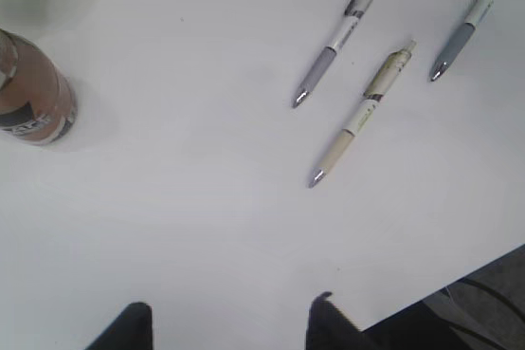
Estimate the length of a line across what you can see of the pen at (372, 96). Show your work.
True size ≈ 14.7 cm
Endpoints: (311, 187), (409, 42)
Size in pixels = √((409 − 311)² + (187 − 42)²) = 175 px
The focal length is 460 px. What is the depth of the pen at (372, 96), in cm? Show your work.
Distance from the camera = focal length × true size / size in pixels = 460 × 14.7 / 175 = 38.6 cm
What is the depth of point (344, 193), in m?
0.387
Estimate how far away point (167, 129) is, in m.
0.379
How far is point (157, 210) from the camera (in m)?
0.376
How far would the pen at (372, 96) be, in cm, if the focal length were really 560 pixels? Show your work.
Distance from the camera = focal length × true size / size in pixels = 560 × 14.7 / 175 = 47.0 cm
